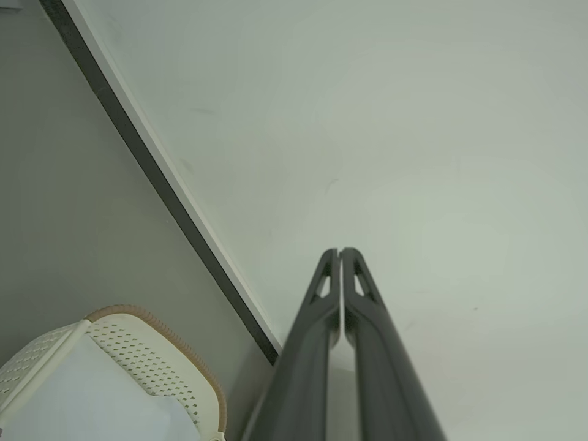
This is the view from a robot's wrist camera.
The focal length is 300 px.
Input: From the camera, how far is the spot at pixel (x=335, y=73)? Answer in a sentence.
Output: Measured from the camera, the spot at pixel (x=335, y=73) is 50.8 cm away.
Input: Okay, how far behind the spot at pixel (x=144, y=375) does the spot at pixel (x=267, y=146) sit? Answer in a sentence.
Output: How much farther the spot at pixel (x=267, y=146) is than the spot at pixel (x=144, y=375) from the camera: 9.6 cm.
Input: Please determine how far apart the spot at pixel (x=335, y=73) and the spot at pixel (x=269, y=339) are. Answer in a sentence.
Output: Measured point to point, the spot at pixel (x=335, y=73) and the spot at pixel (x=269, y=339) are 69.2 cm apart.
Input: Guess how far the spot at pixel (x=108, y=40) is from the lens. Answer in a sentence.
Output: The distance between the camera and the spot at pixel (x=108, y=40) comes out to 58.0 cm.
